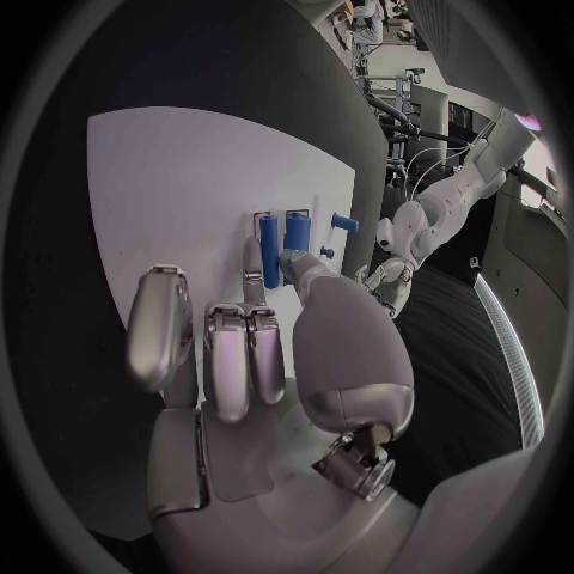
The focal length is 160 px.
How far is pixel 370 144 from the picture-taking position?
333 mm

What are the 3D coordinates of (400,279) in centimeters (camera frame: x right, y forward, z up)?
(25.0, 29.4, 1.3)

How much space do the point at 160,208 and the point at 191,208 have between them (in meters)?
0.023

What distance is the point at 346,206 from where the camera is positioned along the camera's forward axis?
0.286 m

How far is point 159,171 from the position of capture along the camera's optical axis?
2.92 inches

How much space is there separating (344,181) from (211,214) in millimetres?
250

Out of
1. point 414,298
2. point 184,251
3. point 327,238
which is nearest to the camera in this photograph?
point 184,251

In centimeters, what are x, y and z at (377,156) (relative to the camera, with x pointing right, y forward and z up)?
(29.9, 40.0, 33.5)

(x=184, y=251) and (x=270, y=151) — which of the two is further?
(x=270, y=151)

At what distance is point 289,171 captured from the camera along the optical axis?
0.158 metres

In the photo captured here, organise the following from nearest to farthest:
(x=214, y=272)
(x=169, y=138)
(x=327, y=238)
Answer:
(x=169, y=138), (x=214, y=272), (x=327, y=238)

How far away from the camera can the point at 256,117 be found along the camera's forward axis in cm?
11.1

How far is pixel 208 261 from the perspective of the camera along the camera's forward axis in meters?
0.122

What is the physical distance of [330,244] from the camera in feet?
0.882

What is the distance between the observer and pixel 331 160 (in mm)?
211

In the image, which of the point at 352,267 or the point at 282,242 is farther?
the point at 352,267

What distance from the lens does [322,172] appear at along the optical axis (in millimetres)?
200

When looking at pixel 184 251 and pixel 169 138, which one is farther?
pixel 184 251

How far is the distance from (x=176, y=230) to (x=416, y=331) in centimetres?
167.4

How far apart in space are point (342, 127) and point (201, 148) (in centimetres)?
25.0

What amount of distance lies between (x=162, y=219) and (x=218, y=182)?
47mm

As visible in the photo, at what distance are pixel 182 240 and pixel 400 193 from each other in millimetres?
1550

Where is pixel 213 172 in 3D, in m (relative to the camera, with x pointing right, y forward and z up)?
(-0.053, 0.102, 0.068)
